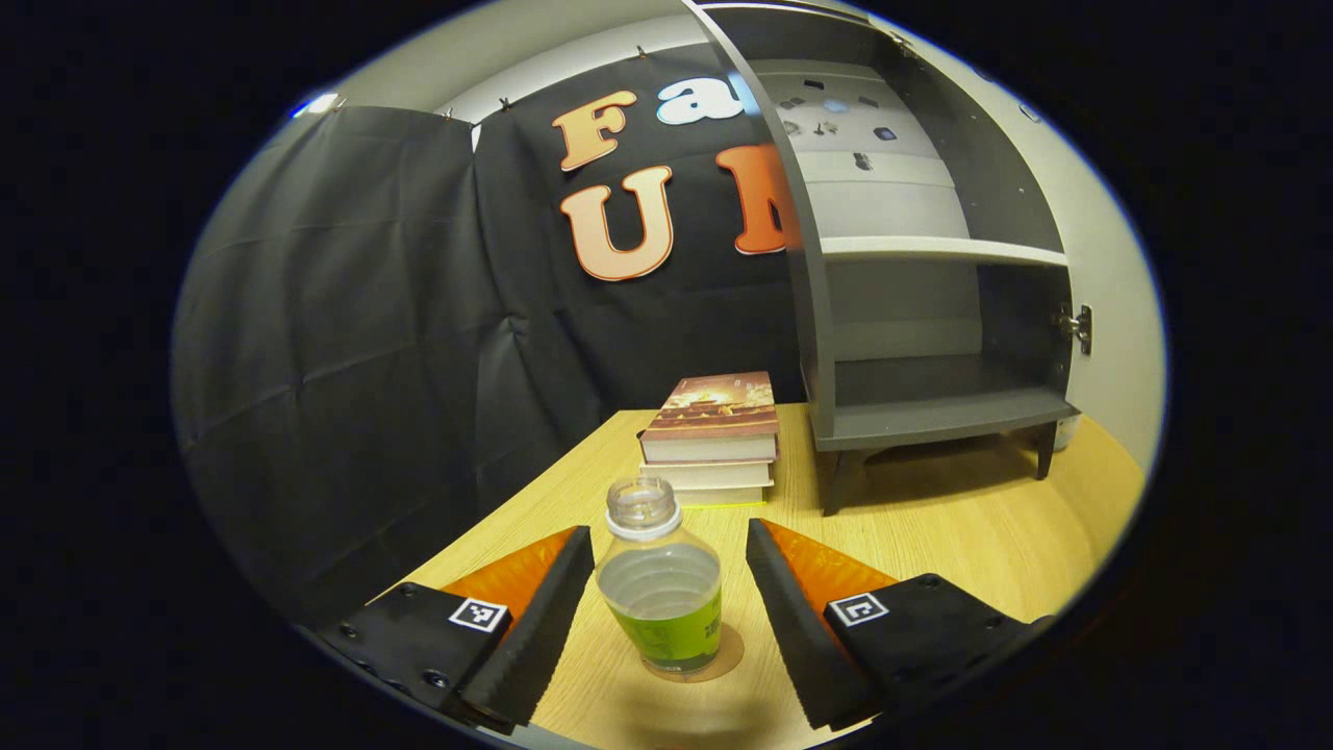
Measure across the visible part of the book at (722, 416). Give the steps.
True size: about 16.6 cm
Opposite edges: (653, 418), (775, 415)
Size in pixels = sqrt((775 - 653)^2 + (418 - 415)^2) = 122 px
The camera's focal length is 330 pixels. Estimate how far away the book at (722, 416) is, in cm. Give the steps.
Depth = focal length * true size / size in pixels = 330 * 16.6 / 122 = 44.9 cm
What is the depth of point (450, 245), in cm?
71.0
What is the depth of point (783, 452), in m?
0.501
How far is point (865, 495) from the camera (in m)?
0.343
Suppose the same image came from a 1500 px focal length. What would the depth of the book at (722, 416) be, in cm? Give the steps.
Depth = focal length * true size / size in pixels = 1500 * 16.6 / 122 = 204.1 cm
